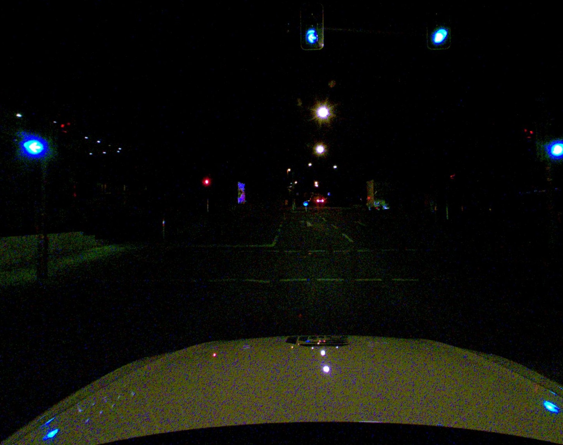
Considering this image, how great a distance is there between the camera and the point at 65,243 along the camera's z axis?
1071 centimetres

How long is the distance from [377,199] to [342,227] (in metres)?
12.7

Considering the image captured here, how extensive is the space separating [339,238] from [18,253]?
945cm

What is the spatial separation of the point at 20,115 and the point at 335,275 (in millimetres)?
6983

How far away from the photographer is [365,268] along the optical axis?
8.27 meters

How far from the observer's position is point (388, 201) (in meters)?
30.5

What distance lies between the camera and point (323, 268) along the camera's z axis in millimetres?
8151

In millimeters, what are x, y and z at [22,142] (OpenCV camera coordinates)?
(-5270, -1627, 8181)

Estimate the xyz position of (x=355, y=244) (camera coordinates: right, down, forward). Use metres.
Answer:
(2.45, 0.71, 12.08)

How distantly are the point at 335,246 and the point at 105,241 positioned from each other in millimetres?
7201

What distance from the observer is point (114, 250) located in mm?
11363

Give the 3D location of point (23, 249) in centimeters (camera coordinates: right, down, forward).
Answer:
(-583, 59, 931)

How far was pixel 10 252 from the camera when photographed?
8.97 metres

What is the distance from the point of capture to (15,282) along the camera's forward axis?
735 cm

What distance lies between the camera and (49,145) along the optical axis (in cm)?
792

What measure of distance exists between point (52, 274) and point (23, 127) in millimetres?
3483

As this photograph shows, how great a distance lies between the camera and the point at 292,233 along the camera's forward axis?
16.6 m
